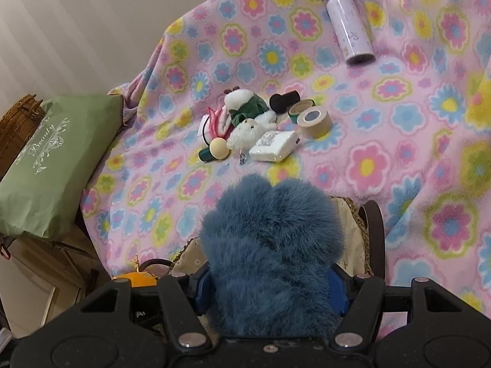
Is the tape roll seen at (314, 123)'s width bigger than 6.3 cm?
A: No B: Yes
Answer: A
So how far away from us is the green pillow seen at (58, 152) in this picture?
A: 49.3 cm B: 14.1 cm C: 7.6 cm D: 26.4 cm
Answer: A
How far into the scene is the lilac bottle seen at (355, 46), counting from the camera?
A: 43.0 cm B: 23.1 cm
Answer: A
